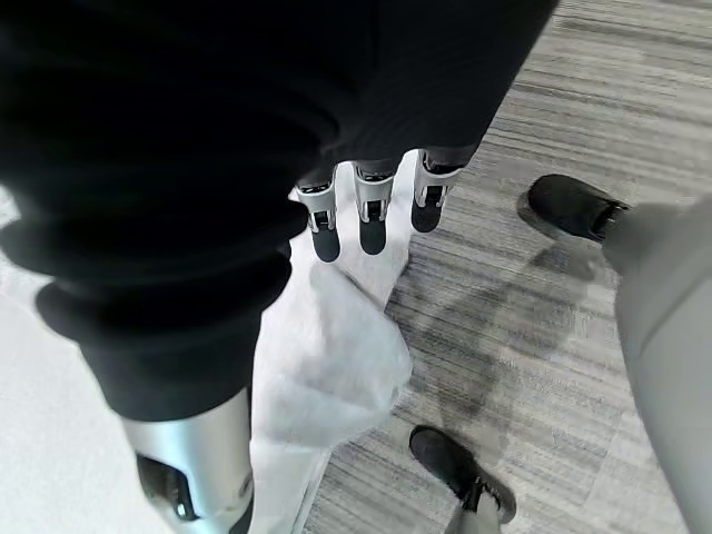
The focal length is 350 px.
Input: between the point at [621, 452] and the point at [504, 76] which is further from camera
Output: point at [621, 452]
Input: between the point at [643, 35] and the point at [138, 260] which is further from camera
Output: point at [643, 35]
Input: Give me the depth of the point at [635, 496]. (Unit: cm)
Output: 55.2
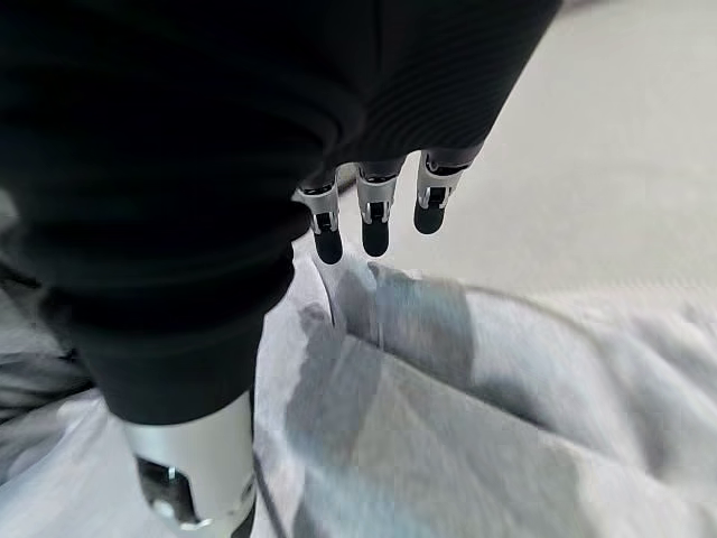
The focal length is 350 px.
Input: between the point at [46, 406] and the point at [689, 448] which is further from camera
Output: point at [46, 406]
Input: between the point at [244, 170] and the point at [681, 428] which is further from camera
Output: point at [681, 428]
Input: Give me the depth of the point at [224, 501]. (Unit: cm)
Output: 7.2
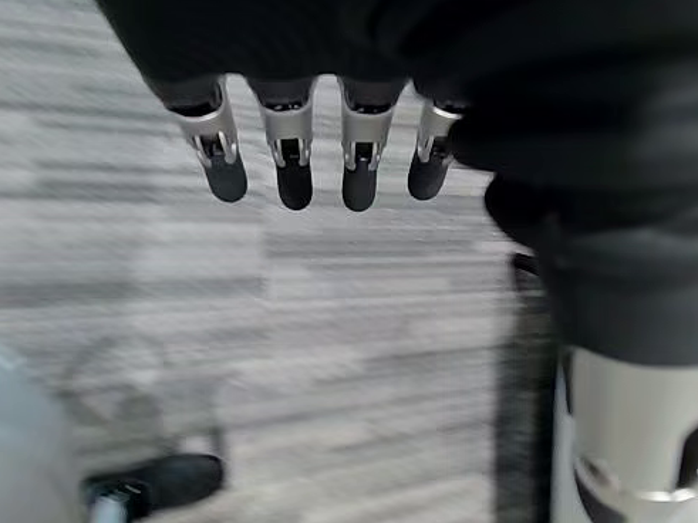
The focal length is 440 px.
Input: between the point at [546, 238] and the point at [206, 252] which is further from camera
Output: point at [206, 252]
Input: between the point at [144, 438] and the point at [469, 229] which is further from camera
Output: point at [469, 229]
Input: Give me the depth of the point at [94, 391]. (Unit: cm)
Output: 54.3
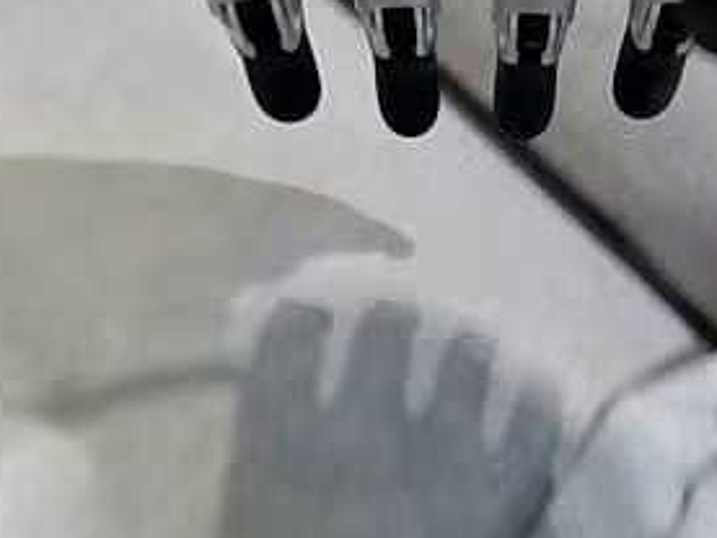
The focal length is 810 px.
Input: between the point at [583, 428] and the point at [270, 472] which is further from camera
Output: point at [583, 428]
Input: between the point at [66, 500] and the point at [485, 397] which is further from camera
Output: point at [485, 397]
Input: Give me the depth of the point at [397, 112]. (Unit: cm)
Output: 16.9
